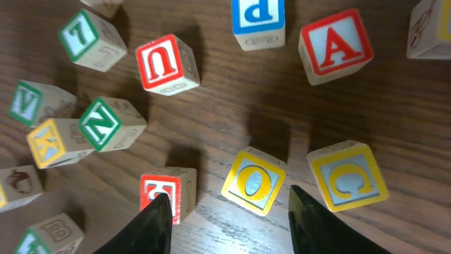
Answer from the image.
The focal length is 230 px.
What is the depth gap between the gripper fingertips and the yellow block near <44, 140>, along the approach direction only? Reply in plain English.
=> About 3.2 in, forward only.
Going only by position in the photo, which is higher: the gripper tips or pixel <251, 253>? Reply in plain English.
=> The gripper tips are higher in the photo.
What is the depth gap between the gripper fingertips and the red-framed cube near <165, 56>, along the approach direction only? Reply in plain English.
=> About 3.2 in, forward only.
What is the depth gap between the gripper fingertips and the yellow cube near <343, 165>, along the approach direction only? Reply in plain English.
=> About 1.1 in, forward only.
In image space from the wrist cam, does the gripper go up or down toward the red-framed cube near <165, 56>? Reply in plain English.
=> Nudge it up.
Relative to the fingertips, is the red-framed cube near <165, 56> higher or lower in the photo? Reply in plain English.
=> The red-framed cube near <165, 56> is higher in the photo.
